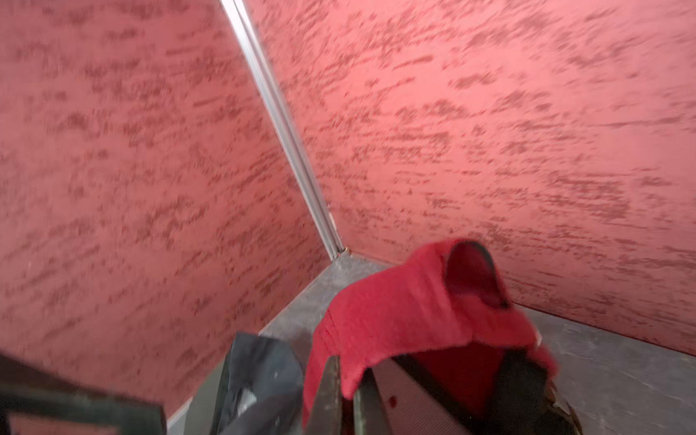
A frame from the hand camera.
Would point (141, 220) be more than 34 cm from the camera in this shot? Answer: yes
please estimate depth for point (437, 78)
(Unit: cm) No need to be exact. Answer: 36 cm
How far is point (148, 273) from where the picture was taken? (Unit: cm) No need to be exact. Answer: 51 cm
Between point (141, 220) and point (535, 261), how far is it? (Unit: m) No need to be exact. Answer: 0.66 m
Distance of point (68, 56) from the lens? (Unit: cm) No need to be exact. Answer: 41 cm
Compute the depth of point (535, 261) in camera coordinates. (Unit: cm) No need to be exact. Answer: 41 cm
